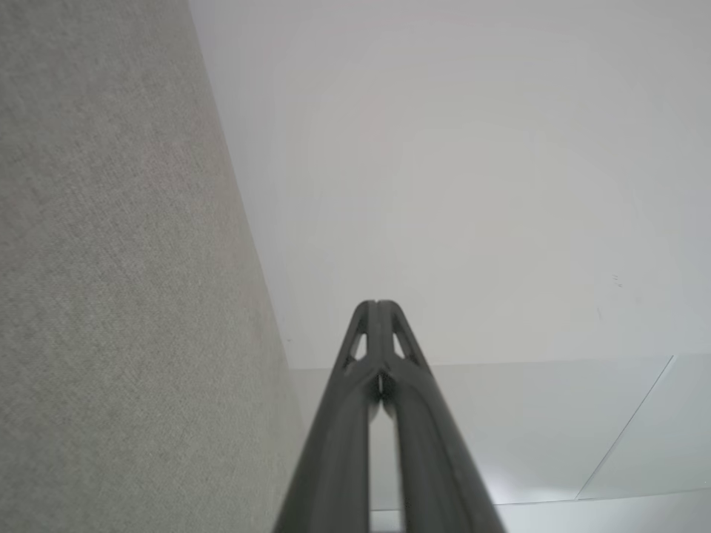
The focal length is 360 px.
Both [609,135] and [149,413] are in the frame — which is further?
[609,135]

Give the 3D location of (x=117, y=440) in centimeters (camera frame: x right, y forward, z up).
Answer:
(-12.7, 20.1, -9.3)

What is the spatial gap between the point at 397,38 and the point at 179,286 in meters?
0.309

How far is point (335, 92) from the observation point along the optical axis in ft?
1.228

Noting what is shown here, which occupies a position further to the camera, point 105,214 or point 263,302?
point 263,302

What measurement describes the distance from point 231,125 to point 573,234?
40.5 centimetres

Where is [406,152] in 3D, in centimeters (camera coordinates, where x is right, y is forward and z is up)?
(5.4, 38.7, 12.4)

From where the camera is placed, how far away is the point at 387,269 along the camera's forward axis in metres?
0.478

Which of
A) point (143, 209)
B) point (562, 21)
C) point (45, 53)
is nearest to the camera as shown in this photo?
point (45, 53)

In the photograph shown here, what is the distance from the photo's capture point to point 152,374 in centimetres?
22.8

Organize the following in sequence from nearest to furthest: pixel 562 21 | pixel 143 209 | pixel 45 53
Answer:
pixel 45 53
pixel 143 209
pixel 562 21

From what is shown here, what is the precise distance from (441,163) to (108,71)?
0.959ft

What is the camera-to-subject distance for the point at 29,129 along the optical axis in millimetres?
153

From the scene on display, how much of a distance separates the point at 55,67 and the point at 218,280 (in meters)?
0.187

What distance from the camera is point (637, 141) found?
0.363 metres

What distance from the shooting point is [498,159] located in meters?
0.371

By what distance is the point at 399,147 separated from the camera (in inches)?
15.19

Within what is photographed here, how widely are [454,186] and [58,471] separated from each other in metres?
0.378

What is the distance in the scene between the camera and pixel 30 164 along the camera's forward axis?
0.154m

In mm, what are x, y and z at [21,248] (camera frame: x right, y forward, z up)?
(-137, 152, 7)

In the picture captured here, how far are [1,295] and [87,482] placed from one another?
10.2 centimetres

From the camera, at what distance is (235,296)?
0.355 meters
